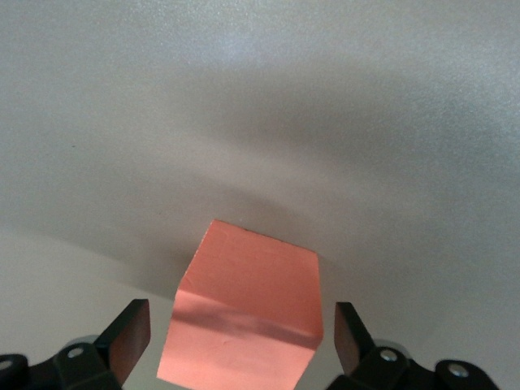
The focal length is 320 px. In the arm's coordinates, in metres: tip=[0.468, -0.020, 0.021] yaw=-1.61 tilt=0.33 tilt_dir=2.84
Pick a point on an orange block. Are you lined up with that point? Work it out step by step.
Orange block: pixel (244, 318)
Where the gripper would land: (242, 317)
Gap right in the image ~ 0.007 m
Gap up in the image ~ 0.028 m
Image right, in the arm's axes = (cos(yaw), sin(yaw)) = (cos(-1.61), sin(-1.61)) = (-0.039, -0.999)
Image up, in the arm's axes = (-sin(yaw), cos(yaw)) = (0.999, -0.039)
Move = gap right * image right + gap up * image up = 0.007 * (-0.039, -0.999) + 0.028 * (0.999, -0.039) = (0.028, -0.008) m
Target = tip + move = (0.468, -0.020) + (0.028, -0.008) = (0.496, -0.028) m
Length of the move = sqrt(0.028**2 + (-0.008)**2) = 0.029 m
Lined up (within 0.02 m)? 0.029 >= 0.02, so no
